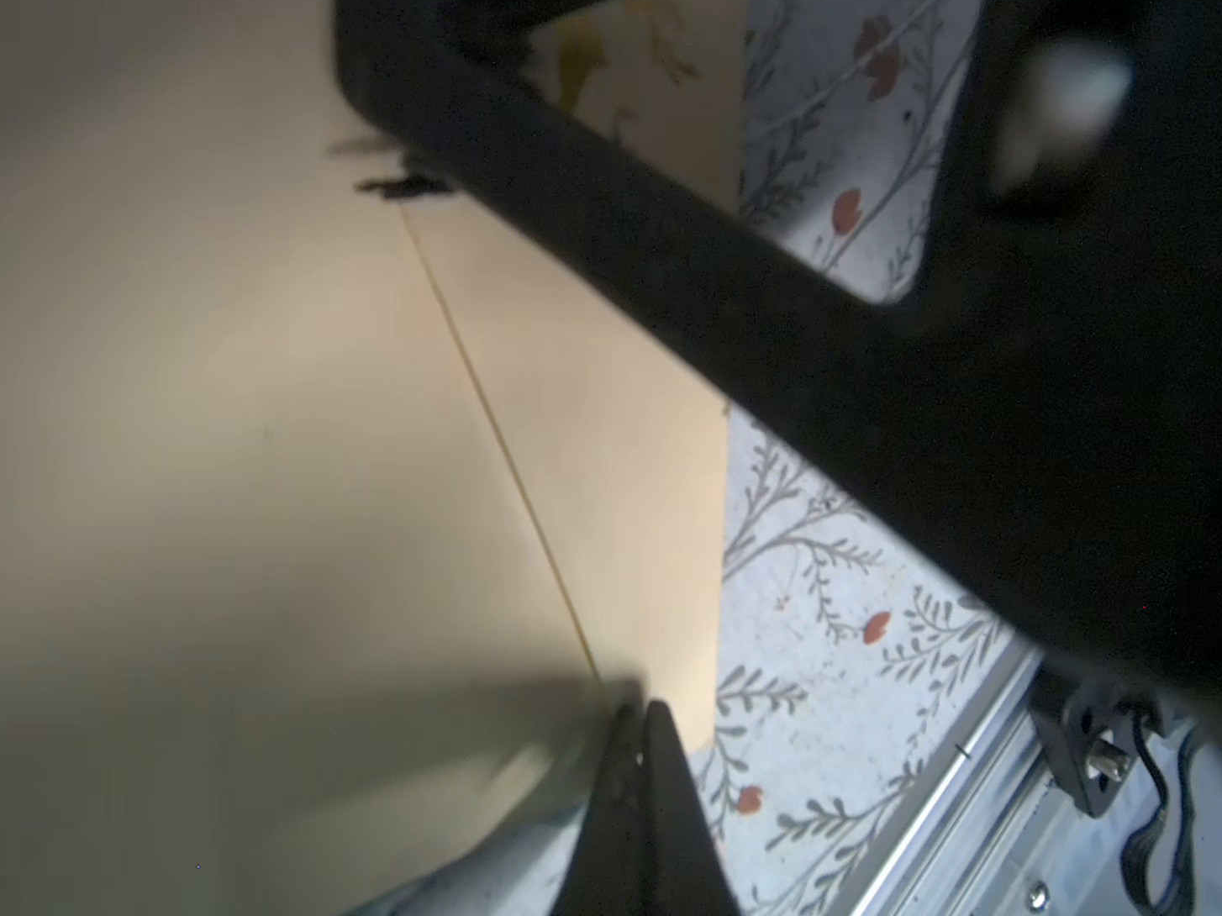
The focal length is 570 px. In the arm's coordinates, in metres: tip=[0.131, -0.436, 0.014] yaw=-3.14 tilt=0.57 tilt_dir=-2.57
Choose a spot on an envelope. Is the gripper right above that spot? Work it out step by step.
Envelope: pixel (181, 345)
Where the gripper would land: (624, 725)
Gap right in the image ≈ -0.053 m
Gap up in the image ≈ 0.062 m
Image right, in the arm's axes = (cos(yaw), sin(yaw)) = (cos(-3.14), sin(-3.14)) = (-1.000, -0.002)
Image up, in the arm's axes = (-sin(yaw), cos(yaw)) = (0.002, -1.000)
Move = gap right × image right + gap up × image up = -0.053 × (-1.000, -0.002) + 0.062 × (0.002, -1.000) = (0.053, -0.062) m
Goal = tip + move = (0.131, -0.436) + (0.053, -0.062) = (0.184, -0.498) m
Distance to move = √(0.053² + (-0.062)²) = 0.082 m
Lined up (within 0.02 m)? 0.082 ≥ 0.02, so no
